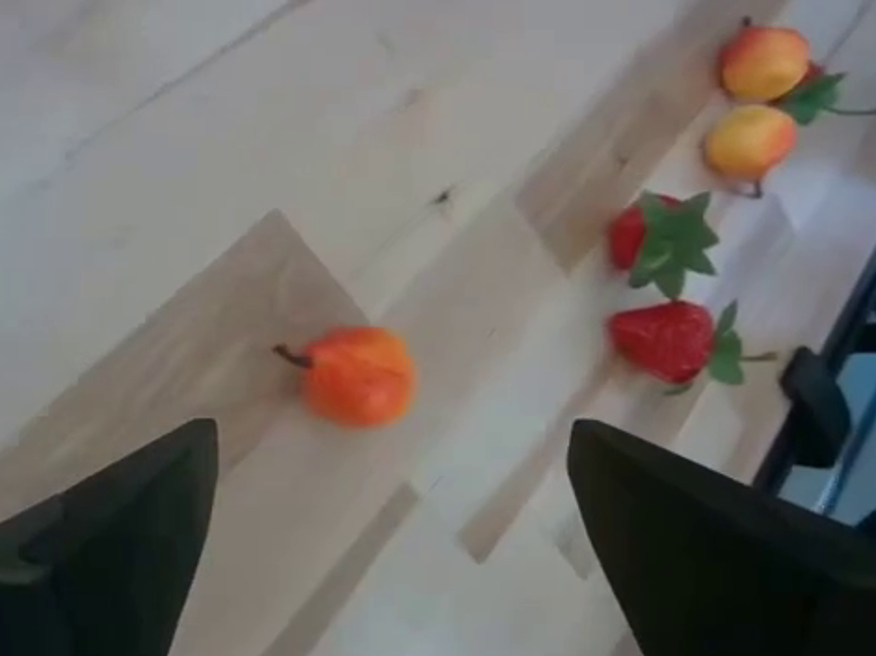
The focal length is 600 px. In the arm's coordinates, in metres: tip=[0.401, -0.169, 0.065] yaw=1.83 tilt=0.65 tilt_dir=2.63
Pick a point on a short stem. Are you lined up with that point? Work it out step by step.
Short stem: pixel (291, 357)
Going straight down, the gripper lands at: (268, 429)
Error right in the image ~ 0.001 m
Error up in the image ~ 0.019 m
Image right, in the arm's axes = (cos(yaw), sin(yaw)) = (cos(1.83), sin(1.83)) = (-0.256, 0.967)
Image up, in the arm's axes = (-sin(yaw), cos(yaw)) = (-0.967, -0.256)
Move = error right * image right + error up * image up = 0.001 * (-0.256, 0.967) + 0.019 * (-0.967, -0.256) = (-0.019, -0.004) m
Target = tip + move = (0.401, -0.169) + (-0.019, -0.004) = (0.382, -0.173) m
Distance to move = sqrt((-0.019)**2 + (-0.004)**2) = 0.019 m
Lined up (within 0.02 m)? 0.019 < 0.02, so yes
